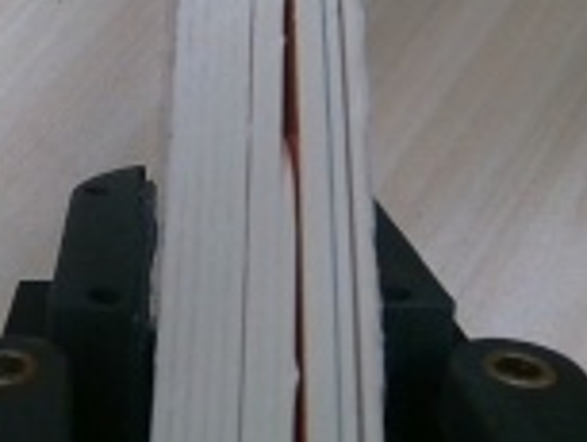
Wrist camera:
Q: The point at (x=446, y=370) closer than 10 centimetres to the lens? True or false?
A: True.
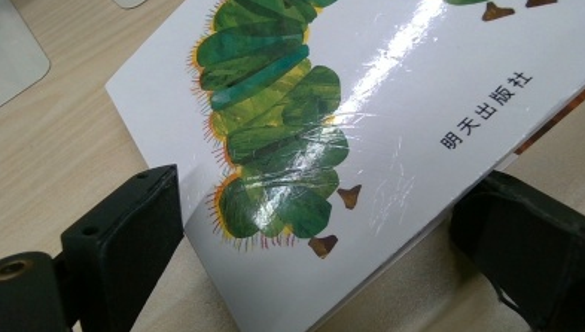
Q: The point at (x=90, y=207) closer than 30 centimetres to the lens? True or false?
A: True.
